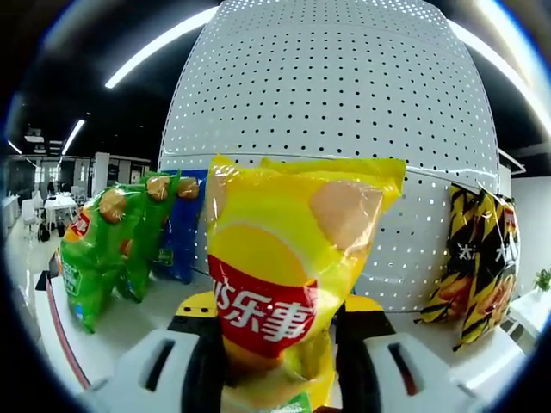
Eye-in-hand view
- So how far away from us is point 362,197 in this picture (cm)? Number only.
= 7.3
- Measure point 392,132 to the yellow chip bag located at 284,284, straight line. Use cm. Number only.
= 25.3
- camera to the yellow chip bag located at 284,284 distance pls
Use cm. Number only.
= 5.5
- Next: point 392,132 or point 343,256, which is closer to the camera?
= point 343,256
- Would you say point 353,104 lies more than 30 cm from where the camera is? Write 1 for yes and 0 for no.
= 0
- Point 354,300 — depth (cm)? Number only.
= 8.6
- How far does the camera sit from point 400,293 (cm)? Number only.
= 21.5
